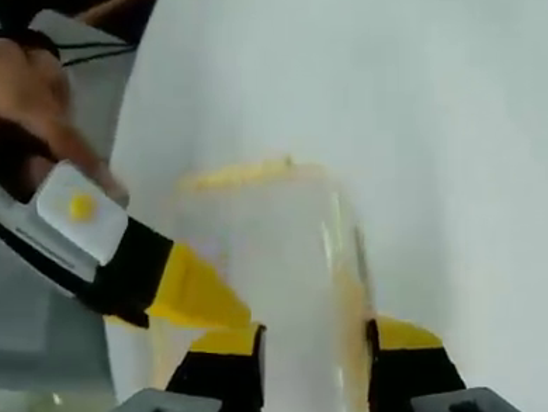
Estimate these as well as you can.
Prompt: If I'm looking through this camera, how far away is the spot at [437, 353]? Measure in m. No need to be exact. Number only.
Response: 0.07

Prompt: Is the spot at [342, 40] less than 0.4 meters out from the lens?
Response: Yes.

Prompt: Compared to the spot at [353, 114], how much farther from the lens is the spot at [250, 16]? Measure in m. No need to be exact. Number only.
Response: 0.06

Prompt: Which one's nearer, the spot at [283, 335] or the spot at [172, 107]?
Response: spot at [283, 335]

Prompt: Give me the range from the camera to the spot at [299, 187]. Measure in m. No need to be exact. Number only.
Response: 0.22

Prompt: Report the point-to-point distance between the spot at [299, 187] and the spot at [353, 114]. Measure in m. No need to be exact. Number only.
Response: 0.07

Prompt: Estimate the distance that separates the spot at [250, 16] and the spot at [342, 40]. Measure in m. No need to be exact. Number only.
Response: 0.12

